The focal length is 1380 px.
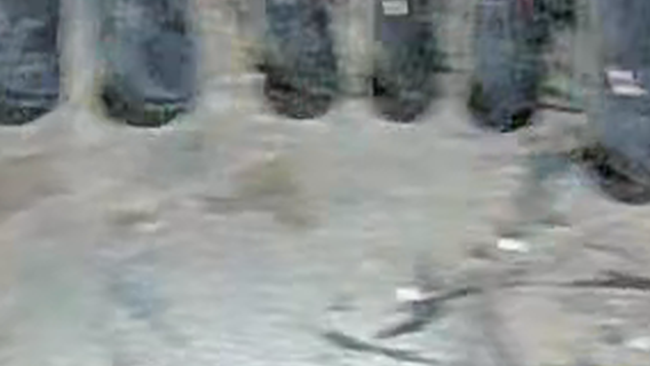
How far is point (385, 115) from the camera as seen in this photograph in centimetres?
83.7

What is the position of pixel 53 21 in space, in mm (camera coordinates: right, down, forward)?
(-174, -103, 876)

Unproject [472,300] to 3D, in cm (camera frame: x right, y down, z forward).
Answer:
(8.1, 6.5, 76.5)

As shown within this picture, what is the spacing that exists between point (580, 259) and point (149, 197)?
0.25 metres

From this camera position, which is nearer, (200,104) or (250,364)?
(250,364)

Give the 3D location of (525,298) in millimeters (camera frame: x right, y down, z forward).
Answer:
(110, 63, 764)

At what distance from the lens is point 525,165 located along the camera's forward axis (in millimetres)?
817

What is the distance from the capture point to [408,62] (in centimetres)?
84.7

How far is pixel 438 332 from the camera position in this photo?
29.69 inches

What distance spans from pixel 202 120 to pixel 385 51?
121mm

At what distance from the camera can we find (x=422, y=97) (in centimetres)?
83.9

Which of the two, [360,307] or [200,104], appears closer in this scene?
[360,307]

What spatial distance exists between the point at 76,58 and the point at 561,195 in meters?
0.31

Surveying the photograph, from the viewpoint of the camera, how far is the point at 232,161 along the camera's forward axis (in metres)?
0.82

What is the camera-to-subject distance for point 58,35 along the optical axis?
0.87 m

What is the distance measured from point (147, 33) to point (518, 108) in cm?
23.6

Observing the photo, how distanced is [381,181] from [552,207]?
10.0 centimetres

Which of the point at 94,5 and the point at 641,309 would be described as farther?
the point at 94,5

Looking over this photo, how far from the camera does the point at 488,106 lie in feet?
2.75

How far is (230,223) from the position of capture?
2.603ft

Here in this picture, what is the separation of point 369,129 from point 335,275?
10.2 centimetres
